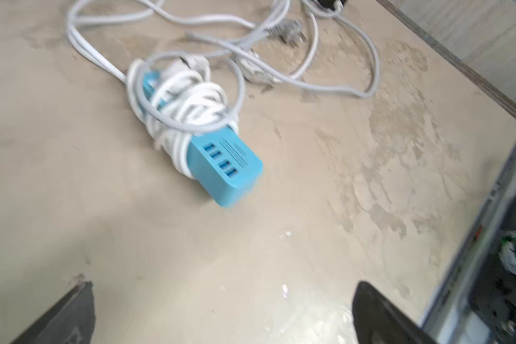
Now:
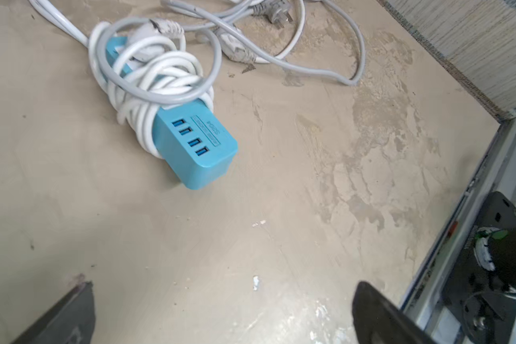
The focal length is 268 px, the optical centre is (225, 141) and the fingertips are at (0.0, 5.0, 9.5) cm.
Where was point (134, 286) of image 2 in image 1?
[176, 295]
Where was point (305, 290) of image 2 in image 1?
[332, 297]
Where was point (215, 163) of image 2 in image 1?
[243, 182]
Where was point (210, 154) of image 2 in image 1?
[238, 175]
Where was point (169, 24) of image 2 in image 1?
[195, 59]
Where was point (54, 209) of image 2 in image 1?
[103, 227]
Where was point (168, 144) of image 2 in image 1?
[200, 167]
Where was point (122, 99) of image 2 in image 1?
[158, 129]
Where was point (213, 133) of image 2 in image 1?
[240, 155]
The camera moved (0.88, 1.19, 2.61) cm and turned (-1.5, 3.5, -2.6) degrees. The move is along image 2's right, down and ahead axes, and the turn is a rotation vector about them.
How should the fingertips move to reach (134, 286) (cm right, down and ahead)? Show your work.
In image 1: (176, 295)
Lens distortion: small
With the camera's turn undone = (176, 295) rotated by (1.5, -3.5, 2.6) degrees = (153, 285)
Shift in x = 153 − 134 = 19 px
Pixels from centre = 153 − 225 = -72 px
Depth = (focal length × move right − pixels from centre × move ahead) ÷ shift = (268 × 0.88 − (-72) × 2.61) ÷ 19 = (235.84 − (-187.92)) ÷ 19 = 423.76 ÷ 19 = 22.3 cm
Right of the camera ≈ -7.5 cm
Down from the camera ≈ 11.3 cm
Offset = (right, down, depth) − fingertips = (-7.5, 11.3, 22.3) − (0.0, 5.0, 9.5) = (-7.5, 6.3, 12.8) cm
Would the fingertips close on that exact spot? no
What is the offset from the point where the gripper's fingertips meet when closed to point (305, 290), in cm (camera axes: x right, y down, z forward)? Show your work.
In image 1: (332, 297)
Lens distortion: small
With the camera's turn undone = (332, 297) rotated by (1.5, -3.5, 2.6) degrees = (305, 289)
Shift in y = 289 − 290 = -1 px, too small to triangulate
Depth ≈ 25.1 cm
Right of the camera ≈ 7.5 cm
Down from the camera ≈ 13.1 cm
Offset = (right, down, depth) − fingertips = (7.5, 13.1, 25.1) − (0.0, 5.0, 9.5) = (7.5, 8.1, 15.6) cm
Would the fingertips close on that exact spot? no
